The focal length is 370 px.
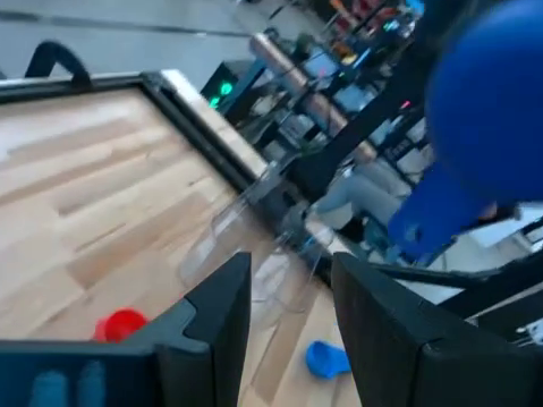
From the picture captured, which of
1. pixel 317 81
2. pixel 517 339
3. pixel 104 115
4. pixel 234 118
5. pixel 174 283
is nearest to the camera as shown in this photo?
pixel 174 283

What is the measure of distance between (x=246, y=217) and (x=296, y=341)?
0.245 m

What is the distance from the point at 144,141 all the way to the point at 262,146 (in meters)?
1.777

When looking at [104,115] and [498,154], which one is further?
[104,115]

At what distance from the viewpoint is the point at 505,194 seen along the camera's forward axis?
13.5 cm

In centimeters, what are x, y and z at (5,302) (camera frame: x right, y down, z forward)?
(-26.2, 9.7, 35.1)

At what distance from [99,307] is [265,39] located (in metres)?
1.614

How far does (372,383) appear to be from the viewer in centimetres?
7.8

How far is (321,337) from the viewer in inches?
25.04

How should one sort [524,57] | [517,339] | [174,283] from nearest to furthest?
[524,57], [174,283], [517,339]

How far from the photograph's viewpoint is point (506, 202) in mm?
138

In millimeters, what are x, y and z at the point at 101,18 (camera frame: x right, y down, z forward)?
(-1234, -1339, 2620)

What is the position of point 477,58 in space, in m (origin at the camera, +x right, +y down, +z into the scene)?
(0.070, -0.049, 0.125)

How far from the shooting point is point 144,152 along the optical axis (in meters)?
0.628

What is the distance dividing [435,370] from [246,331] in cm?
5.0

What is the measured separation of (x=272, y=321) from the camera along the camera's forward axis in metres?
0.577

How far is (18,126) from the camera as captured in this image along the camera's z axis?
488mm

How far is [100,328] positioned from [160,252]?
16.7 centimetres

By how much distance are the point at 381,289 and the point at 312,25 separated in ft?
17.491

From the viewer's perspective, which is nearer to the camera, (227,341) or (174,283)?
(227,341)

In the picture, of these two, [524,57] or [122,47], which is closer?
[524,57]

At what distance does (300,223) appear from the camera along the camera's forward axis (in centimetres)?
72.5

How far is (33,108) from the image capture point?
20.63 inches
